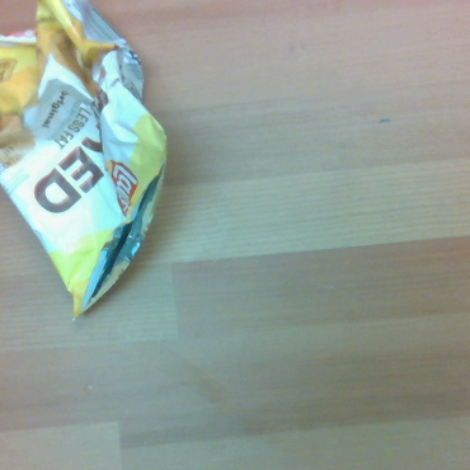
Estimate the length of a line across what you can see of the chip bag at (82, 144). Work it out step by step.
True size ≈ 14.0 cm
Edges: (18, 33), (140, 245)
Apparent size = √((140 - 18)² + (245 - 33)²) = 245 px
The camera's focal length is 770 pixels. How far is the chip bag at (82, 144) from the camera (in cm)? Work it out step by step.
Distance from the camera = focal length × true size / apparent size = 770 × 14.0 / 245 = 44.0 cm
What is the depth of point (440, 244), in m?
0.429
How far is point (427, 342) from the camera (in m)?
0.427
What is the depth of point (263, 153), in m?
0.431
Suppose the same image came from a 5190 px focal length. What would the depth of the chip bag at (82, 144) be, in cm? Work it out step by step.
Distance from the camera = focal length × true size / apparent size = 5190 × 14.0 / 245 = 296.6 cm
